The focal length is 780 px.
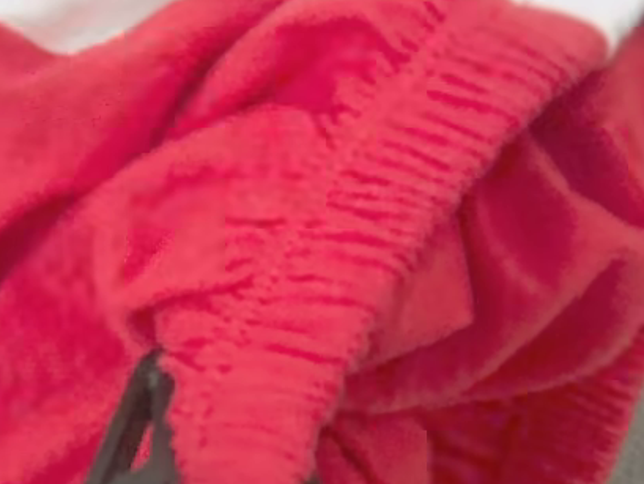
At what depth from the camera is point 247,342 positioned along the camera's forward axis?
0.089m

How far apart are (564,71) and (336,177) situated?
0.108 feet

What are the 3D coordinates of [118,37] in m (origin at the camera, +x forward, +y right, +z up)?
(0.116, -0.030, 0.030)

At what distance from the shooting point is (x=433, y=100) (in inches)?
4.03

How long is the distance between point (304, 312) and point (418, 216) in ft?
0.059

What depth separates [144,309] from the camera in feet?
0.320

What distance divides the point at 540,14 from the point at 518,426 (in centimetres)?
7.7

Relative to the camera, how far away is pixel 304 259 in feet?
0.308

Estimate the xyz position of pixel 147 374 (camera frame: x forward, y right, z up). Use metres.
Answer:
(0.091, -0.021, -0.016)

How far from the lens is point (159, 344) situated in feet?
0.310

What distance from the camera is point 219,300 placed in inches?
3.71

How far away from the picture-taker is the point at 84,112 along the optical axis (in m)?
0.110

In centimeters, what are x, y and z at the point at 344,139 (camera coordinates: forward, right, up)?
(10.2, 0.3, 1.3)

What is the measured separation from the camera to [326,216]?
0.096 metres

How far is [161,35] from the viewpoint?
0.372 feet

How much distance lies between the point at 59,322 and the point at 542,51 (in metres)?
0.074

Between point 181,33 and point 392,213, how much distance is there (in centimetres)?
4.3
